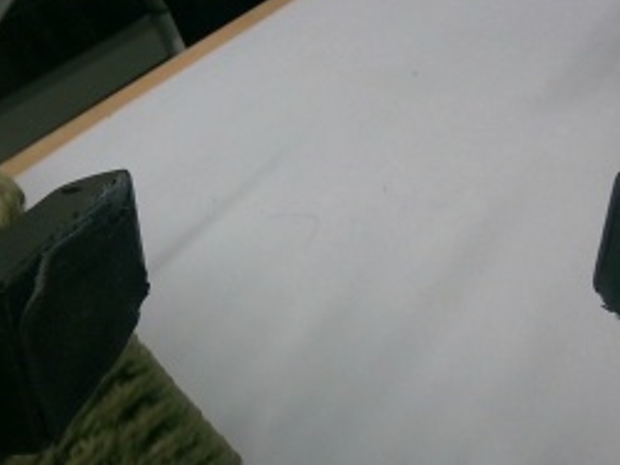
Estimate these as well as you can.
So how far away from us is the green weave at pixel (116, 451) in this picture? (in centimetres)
The z-distance from the camera to the green weave at pixel (116, 451) is 13.9 cm.
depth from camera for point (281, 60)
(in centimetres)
The distance from the camera to point (281, 60) comes out to 46.2 cm.
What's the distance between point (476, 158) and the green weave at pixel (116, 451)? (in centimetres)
Point (476, 158) and the green weave at pixel (116, 451) are 21.1 cm apart.
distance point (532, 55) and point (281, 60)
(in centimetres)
Between point (532, 55) and point (281, 60), the distance is 21.2 cm.
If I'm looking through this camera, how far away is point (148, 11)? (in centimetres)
The distance from the camera to point (148, 11) comes out to 185.1 cm.
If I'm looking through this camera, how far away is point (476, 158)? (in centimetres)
Point (476, 158) has a depth from the camera of 27.1 cm.
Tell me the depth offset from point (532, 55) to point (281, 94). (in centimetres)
Point (281, 94) is farther from the camera than point (532, 55) by 6.4 cm.
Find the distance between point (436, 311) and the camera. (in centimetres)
The distance from the camera to point (436, 311) is 20.5 cm.
